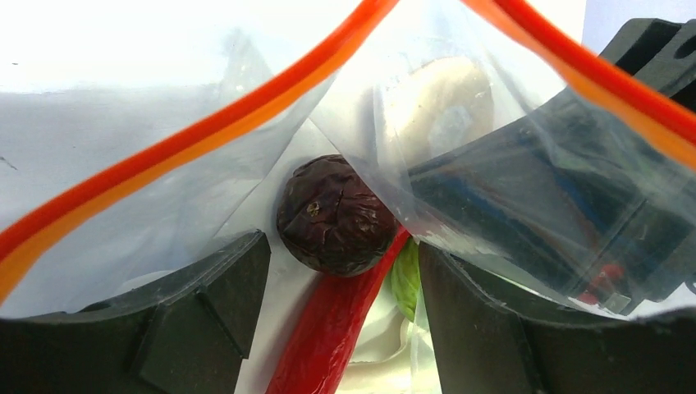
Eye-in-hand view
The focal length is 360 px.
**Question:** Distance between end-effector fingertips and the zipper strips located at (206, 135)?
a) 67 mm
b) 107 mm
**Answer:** a

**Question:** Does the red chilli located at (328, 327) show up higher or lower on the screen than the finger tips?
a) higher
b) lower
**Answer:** b

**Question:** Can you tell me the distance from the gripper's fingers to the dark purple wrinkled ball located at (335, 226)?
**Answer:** 10 mm

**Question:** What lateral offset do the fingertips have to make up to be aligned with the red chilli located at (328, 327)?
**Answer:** Left by 7 mm

